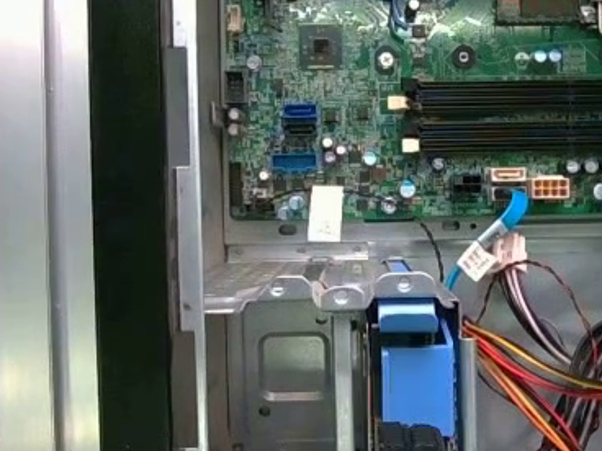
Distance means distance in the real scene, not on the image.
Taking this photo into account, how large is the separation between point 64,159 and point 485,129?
0.719 ft

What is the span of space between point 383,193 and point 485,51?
0.289ft

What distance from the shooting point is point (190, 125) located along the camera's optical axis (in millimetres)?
176

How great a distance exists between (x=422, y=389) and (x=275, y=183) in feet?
0.533

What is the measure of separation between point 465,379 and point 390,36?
0.189 meters

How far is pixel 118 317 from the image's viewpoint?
0.175 meters

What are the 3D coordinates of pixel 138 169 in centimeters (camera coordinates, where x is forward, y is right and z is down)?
(17.3, -4.2, -1.5)

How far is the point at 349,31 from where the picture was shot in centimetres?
32.0

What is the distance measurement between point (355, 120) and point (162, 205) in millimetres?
167

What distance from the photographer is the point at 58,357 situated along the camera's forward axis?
358mm

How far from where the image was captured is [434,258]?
0.328 meters

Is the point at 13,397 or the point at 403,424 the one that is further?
the point at 13,397

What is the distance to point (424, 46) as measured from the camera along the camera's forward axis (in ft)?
1.042

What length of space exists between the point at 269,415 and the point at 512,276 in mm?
147

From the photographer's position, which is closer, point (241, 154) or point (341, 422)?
point (341, 422)

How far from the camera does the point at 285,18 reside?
32.2cm

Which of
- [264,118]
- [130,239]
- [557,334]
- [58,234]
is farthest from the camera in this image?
[58,234]

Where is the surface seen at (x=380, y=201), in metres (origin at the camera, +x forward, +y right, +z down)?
(0.322, 0.040, -0.012)

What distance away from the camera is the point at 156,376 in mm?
175

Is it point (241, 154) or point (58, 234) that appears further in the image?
point (58, 234)

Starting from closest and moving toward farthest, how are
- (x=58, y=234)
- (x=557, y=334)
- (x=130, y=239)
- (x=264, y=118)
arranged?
(x=130, y=239)
(x=557, y=334)
(x=264, y=118)
(x=58, y=234)

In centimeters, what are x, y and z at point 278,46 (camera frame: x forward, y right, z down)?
(32.3, -1.1, -9.0)

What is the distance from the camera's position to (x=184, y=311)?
7.06 inches
